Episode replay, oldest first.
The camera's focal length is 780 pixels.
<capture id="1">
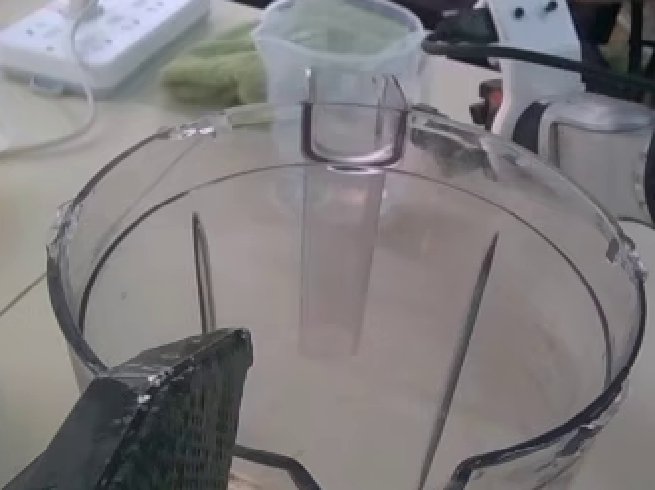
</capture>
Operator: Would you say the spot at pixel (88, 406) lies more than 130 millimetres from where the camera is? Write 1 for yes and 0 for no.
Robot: 0
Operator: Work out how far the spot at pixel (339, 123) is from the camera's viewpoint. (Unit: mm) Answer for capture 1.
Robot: 225 millimetres.
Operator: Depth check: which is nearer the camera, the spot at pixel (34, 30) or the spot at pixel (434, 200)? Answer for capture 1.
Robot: The spot at pixel (434, 200).
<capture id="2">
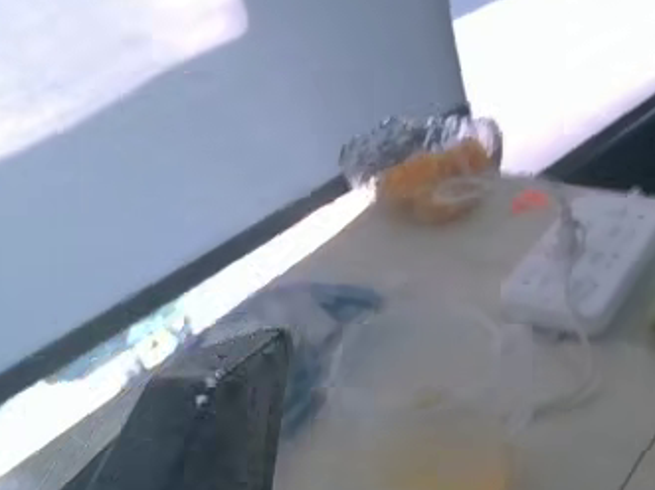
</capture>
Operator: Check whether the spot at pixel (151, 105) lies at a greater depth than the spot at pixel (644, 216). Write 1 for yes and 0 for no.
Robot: 1
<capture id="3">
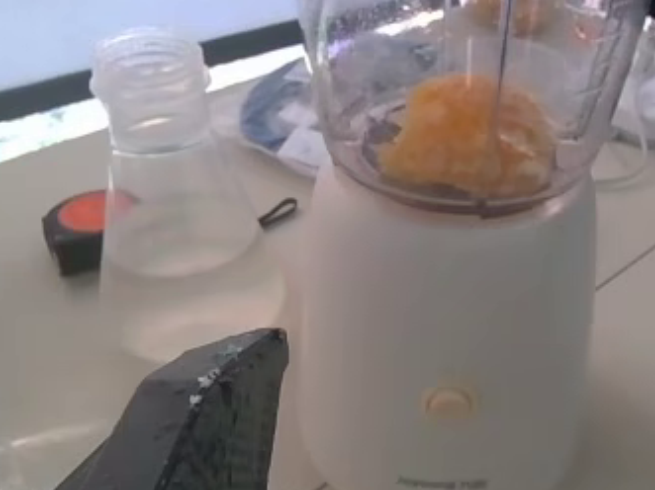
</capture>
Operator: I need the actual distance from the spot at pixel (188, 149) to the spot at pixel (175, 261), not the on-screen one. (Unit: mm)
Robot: 56 millimetres.
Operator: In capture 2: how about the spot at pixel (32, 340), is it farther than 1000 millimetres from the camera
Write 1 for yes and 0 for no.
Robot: 0
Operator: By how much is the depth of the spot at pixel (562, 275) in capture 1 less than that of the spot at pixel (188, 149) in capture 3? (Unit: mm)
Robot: 188 millimetres.
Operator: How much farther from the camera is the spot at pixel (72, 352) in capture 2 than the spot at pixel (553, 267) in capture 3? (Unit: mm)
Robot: 533 millimetres.
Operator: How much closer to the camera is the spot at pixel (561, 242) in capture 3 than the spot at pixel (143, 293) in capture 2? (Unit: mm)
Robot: 572 millimetres.
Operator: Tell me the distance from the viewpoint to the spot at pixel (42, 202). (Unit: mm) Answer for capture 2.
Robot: 765 millimetres.
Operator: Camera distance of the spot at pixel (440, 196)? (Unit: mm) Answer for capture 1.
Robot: 228 millimetres.
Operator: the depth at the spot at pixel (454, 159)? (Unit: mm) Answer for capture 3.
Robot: 260 millimetres.
